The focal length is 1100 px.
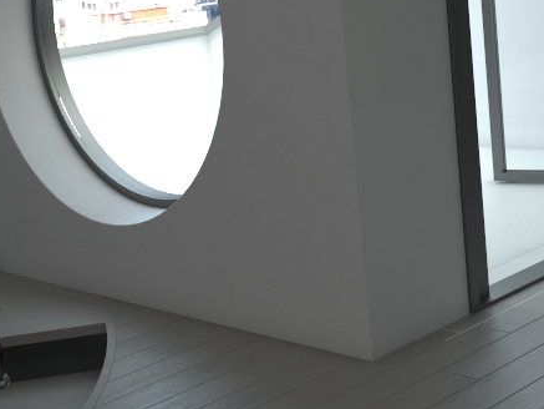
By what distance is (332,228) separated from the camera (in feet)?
11.3

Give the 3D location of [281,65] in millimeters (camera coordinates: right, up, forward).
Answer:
(31, 432, 3440)

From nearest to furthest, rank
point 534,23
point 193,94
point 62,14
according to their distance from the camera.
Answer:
point 193,94 < point 534,23 < point 62,14

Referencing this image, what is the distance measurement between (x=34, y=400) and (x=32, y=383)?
0.17 m

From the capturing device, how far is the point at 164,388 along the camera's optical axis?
11.0ft

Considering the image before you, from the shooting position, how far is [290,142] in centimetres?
349

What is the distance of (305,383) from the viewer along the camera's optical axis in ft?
10.9

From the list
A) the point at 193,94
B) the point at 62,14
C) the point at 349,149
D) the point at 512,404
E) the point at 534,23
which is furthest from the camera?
the point at 62,14

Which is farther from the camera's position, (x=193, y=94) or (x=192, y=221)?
(x=193, y=94)

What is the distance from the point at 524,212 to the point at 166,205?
1.71 metres

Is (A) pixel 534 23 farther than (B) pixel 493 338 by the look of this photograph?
Yes

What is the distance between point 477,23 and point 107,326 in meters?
3.52

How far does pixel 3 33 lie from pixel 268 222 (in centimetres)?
173

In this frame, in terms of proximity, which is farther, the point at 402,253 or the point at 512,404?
the point at 402,253

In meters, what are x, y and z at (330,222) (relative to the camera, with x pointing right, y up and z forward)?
(0.18, -0.05, 3.45)

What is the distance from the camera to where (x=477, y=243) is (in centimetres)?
388

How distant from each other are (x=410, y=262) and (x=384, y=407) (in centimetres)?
59

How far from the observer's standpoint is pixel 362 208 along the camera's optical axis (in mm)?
3376

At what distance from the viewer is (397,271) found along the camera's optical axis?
3.52m

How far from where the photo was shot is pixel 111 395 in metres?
3.34

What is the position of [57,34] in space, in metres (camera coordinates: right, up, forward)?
(-6.22, 4.94, 31.51)

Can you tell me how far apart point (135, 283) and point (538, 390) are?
64.5 inches

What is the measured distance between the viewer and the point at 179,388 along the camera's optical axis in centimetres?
336
